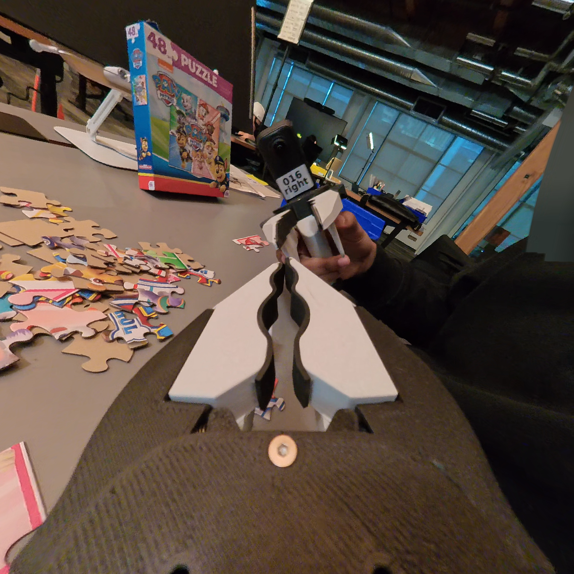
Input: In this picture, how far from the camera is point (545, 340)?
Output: Somewhere near 21.2 cm.
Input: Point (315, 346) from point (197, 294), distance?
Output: I get 20.3 cm.
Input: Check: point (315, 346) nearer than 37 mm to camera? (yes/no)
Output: No.
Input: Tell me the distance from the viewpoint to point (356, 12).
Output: It's about 384.2 cm away.
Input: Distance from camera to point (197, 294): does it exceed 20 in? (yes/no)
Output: No.
